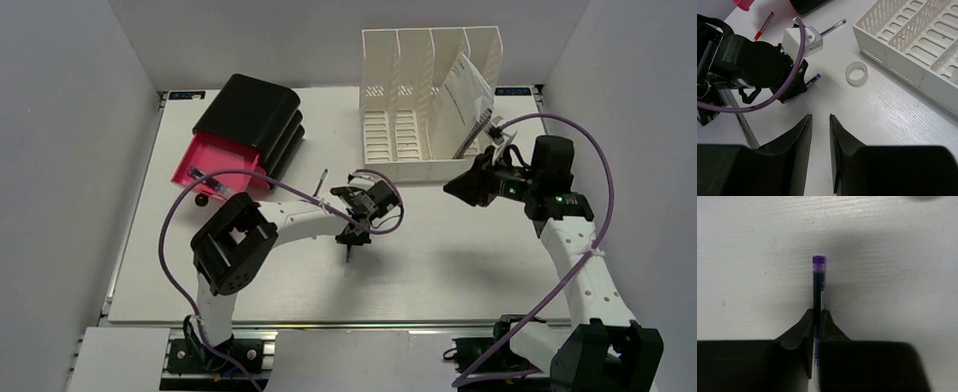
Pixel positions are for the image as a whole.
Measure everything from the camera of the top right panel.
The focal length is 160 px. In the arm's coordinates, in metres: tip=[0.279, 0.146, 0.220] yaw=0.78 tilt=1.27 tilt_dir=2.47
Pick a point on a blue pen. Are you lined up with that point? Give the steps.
Blue pen: pixel (833, 27)
Spot straight below the gripper: (859, 141)
Gap right in the picture ≈ -0.048 m
Gap up in the picture ≈ 0.308 m
Picture right, in the arm's axes = (cos(yaw), sin(yaw)) = (cos(0.78), sin(0.78)) = (0.711, 0.703)
Picture up, in the arm's axes = (-sin(yaw), cos(yaw)) = (-0.703, 0.711)
Move = gap right × picture right + gap up × picture up = -0.048 × (0.711, 0.703) + 0.308 × (-0.703, 0.711) = (-0.251, 0.185) m
Target = tip + move = (0.279, 0.146) + (-0.251, 0.185) = (0.028, 0.331) m
Length of the move = √((-0.251)² + 0.185²) = 0.312 m
Lined up (within 0.02 m)? 0.312 ≥ 0.02, so no
